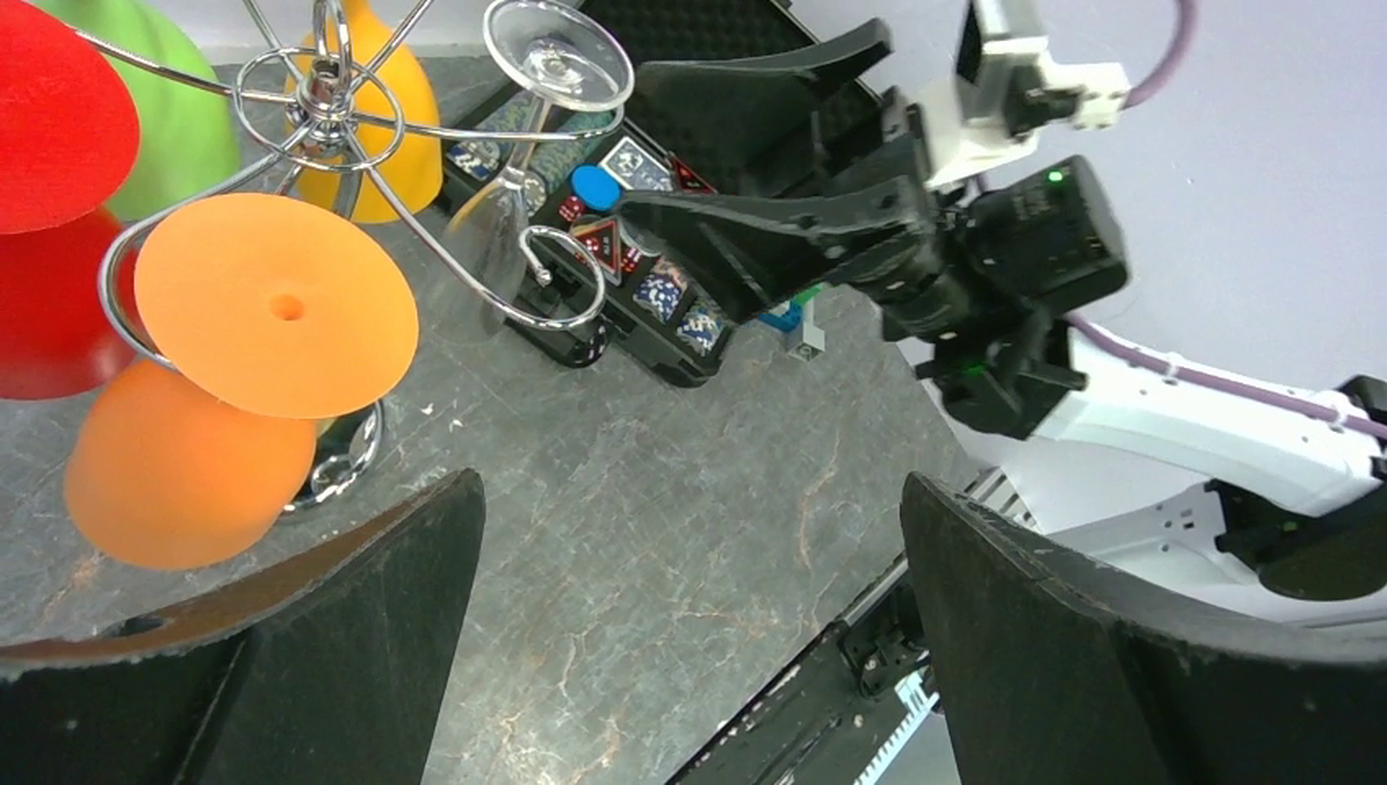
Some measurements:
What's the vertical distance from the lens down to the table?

55.1 centimeters

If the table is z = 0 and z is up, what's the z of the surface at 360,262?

33.6 centimeters

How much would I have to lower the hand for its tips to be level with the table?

43.0 centimeters

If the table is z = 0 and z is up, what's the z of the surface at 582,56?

33.8 centimeters

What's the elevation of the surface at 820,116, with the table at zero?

37.1 centimeters

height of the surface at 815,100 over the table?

37.7 centimeters

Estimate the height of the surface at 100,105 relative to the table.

33.8 centimeters

